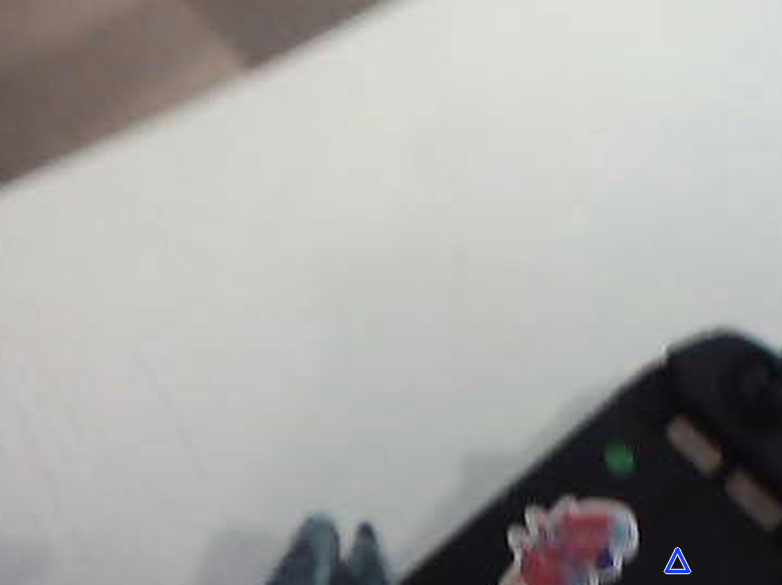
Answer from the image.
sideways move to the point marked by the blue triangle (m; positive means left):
-0.087
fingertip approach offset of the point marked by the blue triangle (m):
0.156
